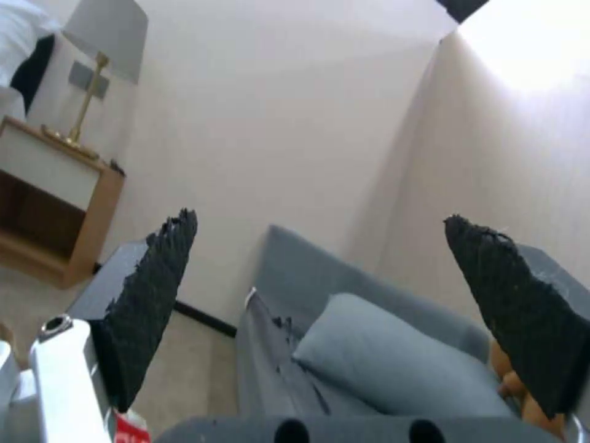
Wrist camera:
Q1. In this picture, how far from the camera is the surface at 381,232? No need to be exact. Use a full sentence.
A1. From the viewpoint of this photo, the surface at 381,232 is 203 cm away.

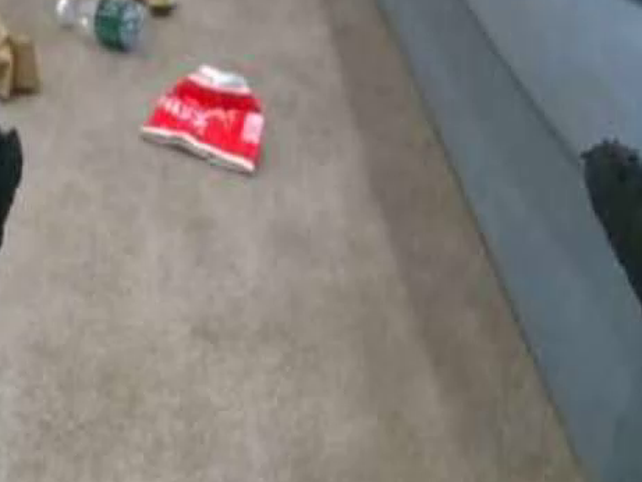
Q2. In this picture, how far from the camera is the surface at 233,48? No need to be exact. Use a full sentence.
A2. From the viewpoint of this photo, the surface at 233,48 is 116 cm away.

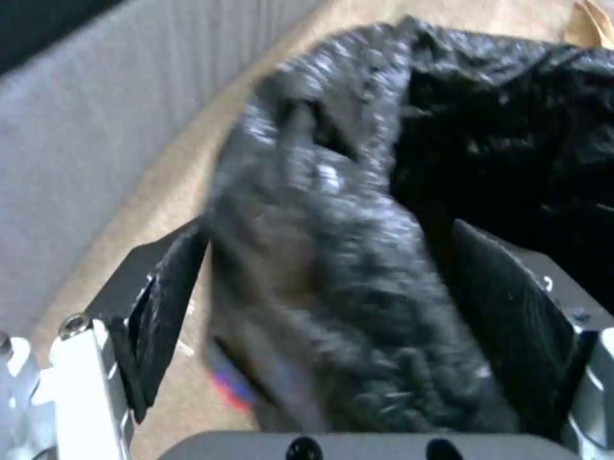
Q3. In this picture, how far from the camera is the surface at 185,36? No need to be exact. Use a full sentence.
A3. From the viewpoint of this photo, the surface at 185,36 is 40 cm away.

